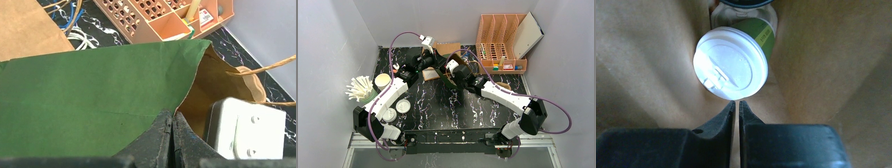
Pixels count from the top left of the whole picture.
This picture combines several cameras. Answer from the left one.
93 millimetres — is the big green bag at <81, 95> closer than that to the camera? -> no
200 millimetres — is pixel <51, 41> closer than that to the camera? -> no
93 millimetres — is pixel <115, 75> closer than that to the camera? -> no
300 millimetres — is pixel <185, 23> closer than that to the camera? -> no
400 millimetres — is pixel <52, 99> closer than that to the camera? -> yes
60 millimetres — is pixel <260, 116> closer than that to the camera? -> no
